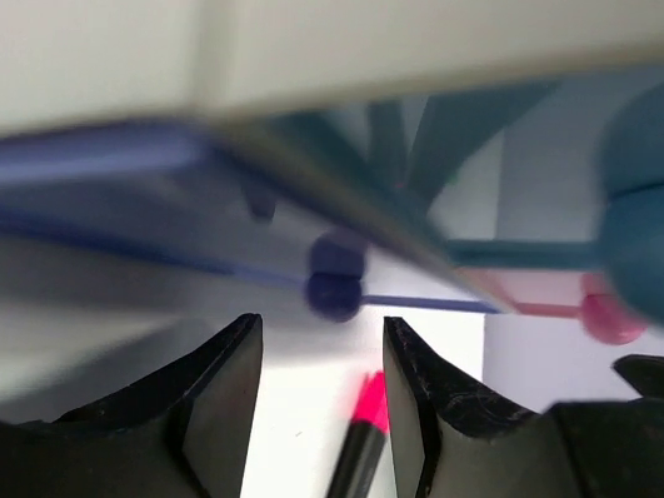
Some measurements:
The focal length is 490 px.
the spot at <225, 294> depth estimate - 0.169 metres
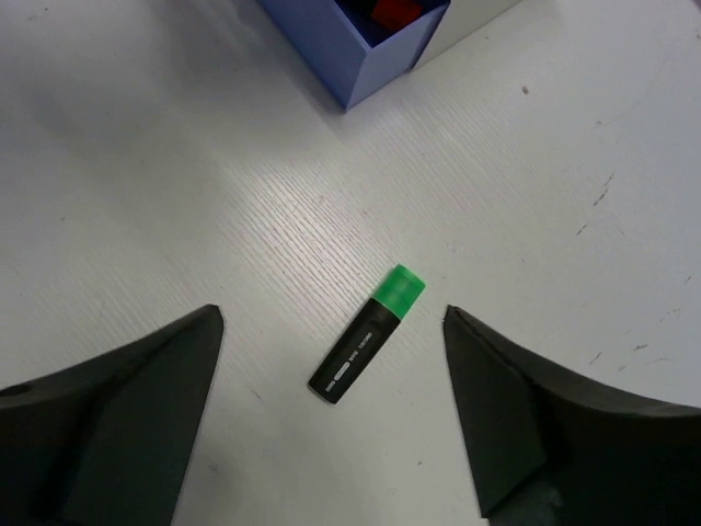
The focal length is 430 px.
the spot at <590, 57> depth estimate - 0.381 metres
